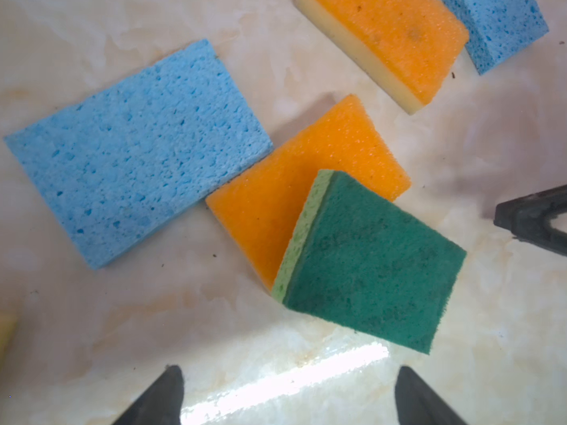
If you cropped inward from the right edge of this photo, which would be cut off first, the orange sponge at pixel (258,204) or the green sponge at pixel (370,269)?
Answer:
the green sponge
When the blue sponge at pixel (122,159) and the green sponge at pixel (370,269) are slid together sideways, which edge of the green sponge at pixel (370,269) makes contact, left or right?
Answer:
left
If my eyes are on the blue sponge at pixel (122,159) and I'm where the camera is, should I glance right or left to spot the orange sponge at pixel (258,204)?
Answer:
right
